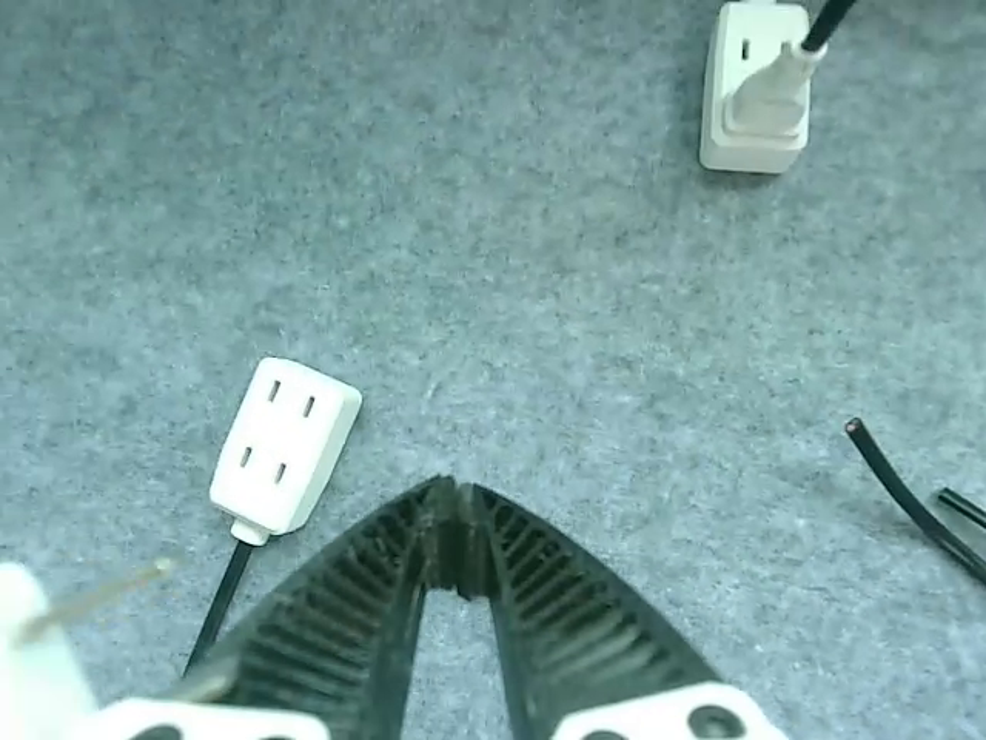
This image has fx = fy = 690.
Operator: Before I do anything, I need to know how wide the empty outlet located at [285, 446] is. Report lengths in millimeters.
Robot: 33 millimeters.
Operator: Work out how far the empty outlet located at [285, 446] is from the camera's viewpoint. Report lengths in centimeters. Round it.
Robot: 21 centimeters.
